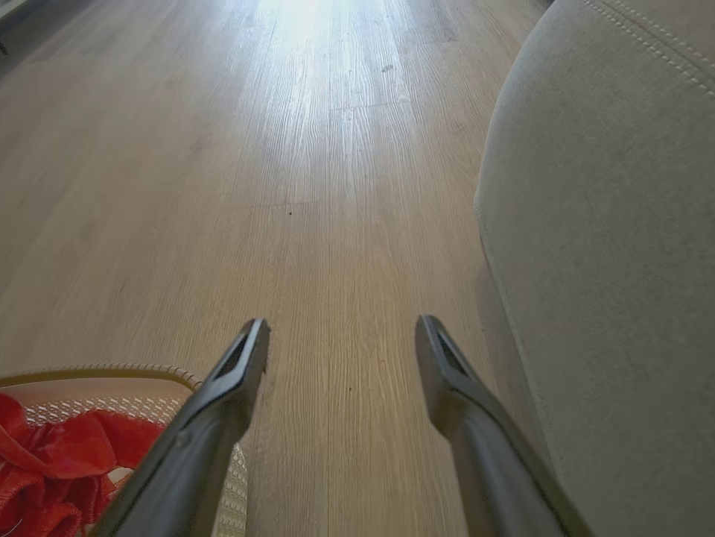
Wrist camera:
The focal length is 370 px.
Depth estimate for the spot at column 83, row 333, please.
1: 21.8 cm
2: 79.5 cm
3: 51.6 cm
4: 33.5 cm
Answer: 3
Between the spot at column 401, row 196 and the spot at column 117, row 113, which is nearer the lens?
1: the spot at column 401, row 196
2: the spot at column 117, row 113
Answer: 1
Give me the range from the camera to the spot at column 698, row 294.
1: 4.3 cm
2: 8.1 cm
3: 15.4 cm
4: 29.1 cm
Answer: 3
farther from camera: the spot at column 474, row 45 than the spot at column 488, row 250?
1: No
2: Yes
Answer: 2
